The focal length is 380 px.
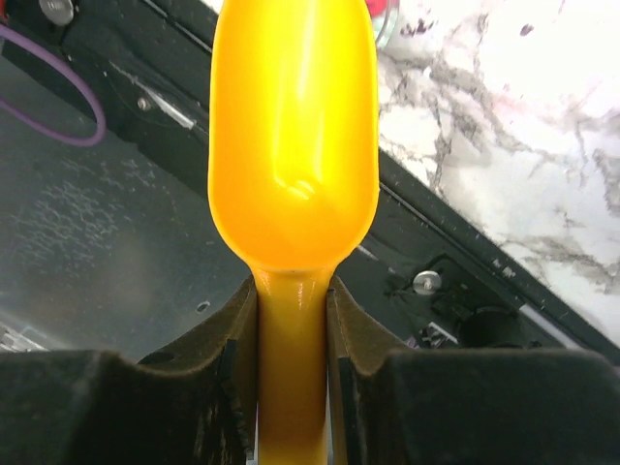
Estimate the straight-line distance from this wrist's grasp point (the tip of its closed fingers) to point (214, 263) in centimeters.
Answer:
30.8

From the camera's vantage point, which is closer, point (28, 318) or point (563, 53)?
point (563, 53)

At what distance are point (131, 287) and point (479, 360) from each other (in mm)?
507

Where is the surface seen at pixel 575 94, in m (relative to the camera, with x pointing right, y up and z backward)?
(0.213, 0.114, -0.304)

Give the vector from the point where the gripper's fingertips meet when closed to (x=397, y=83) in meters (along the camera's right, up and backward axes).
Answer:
(0.077, 0.148, -0.171)

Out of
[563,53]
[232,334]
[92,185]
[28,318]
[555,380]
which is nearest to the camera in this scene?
[555,380]

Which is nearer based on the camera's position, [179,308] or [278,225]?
[278,225]

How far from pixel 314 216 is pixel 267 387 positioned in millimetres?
58

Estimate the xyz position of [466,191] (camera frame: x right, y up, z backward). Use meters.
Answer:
(0.144, 0.041, -0.357)

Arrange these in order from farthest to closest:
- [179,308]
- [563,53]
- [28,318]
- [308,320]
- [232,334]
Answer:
1. [28,318]
2. [179,308]
3. [563,53]
4. [308,320]
5. [232,334]

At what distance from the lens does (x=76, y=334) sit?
53.4 cm

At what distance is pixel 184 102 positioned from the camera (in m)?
0.354

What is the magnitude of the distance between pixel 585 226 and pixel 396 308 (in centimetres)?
20.1

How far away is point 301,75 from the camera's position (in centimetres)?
13.2

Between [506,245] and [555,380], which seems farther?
[506,245]

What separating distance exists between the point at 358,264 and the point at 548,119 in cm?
21.8

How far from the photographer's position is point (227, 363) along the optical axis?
0.076 meters

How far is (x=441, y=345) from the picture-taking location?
1.456ft

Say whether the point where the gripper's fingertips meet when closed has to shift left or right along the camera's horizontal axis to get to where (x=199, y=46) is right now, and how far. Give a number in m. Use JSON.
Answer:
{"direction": "left", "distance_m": 0.095}

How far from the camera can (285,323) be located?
0.122 m

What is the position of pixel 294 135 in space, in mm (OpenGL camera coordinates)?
(-7, 35, -132)

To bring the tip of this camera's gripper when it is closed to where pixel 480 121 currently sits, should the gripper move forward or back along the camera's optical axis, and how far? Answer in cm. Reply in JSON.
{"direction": "forward", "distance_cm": 17.6}

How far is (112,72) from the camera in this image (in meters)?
0.348

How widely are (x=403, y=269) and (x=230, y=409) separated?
1.137ft

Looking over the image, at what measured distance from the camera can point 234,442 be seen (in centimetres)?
8.3

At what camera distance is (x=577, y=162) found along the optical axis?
12.95 inches
